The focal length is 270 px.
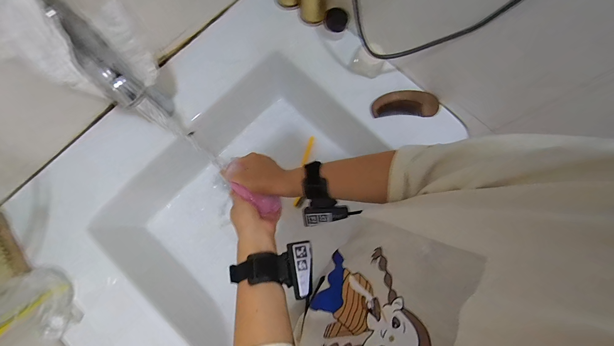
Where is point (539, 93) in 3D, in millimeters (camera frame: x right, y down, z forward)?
(308, -105, 359)

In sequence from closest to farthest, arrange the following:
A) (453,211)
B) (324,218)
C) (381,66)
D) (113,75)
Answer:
(453,211) → (113,75) → (324,218) → (381,66)

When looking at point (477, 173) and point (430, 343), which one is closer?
point (430, 343)

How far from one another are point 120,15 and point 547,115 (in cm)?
55.7

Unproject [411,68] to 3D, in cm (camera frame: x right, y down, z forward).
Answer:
(20.3, -20.1, 52.4)

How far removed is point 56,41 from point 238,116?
1.140 ft

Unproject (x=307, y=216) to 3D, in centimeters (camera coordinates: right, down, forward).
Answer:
(0.1, 6.7, 41.5)

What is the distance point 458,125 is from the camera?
501mm

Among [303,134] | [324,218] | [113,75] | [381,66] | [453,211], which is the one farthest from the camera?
[303,134]

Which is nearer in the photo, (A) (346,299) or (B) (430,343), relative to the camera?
(B) (430,343)

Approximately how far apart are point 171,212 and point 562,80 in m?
0.657

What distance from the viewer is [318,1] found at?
490mm

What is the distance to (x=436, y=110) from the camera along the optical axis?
499 millimetres

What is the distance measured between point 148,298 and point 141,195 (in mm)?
198

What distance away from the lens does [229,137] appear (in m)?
0.579

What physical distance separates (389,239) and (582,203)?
0.450ft

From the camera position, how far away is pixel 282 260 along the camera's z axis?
1.175 ft

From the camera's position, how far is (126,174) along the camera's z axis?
0.515 m

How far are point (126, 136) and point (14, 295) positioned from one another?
0.281 m

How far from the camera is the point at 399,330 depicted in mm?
220

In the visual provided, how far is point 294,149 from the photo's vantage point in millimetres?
651

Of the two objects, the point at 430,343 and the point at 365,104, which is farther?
the point at 365,104

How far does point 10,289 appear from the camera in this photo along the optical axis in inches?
14.43
